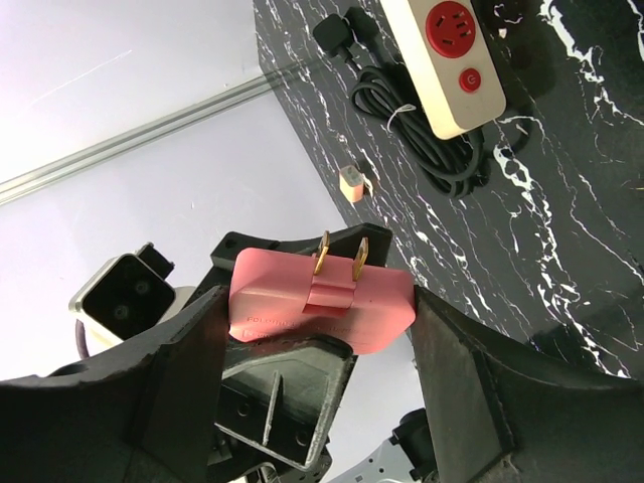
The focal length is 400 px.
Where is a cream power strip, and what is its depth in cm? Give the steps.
Position in the image: (443, 60)
Edges: (409, 72), (485, 41)
Apparent size = √((485 − 409)² + (72 − 41)²) = 82 px
Physical size ≈ 5.4 cm
Depth = focal length × physical size ÷ apparent size = 400 × 5.4 ÷ 82 = 26.3 cm
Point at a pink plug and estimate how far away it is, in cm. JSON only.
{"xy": [322, 303], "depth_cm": 12.9}
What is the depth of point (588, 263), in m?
0.277
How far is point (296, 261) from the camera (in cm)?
13.1
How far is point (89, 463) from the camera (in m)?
0.063
